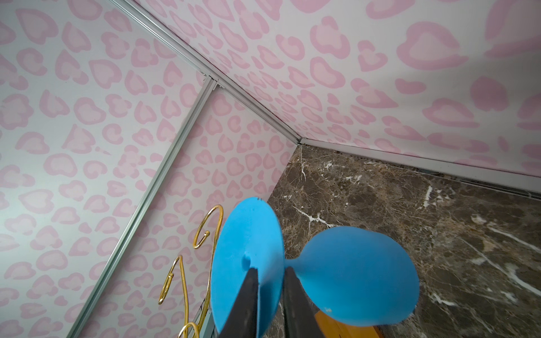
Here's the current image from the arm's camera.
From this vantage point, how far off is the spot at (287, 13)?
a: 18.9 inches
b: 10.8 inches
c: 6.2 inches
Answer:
b: 10.8 inches
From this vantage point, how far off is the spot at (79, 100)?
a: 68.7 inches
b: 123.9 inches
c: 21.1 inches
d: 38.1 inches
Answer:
c: 21.1 inches
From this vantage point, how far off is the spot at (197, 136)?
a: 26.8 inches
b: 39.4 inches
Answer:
a: 26.8 inches
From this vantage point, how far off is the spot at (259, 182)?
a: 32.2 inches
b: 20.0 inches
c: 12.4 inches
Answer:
a: 32.2 inches
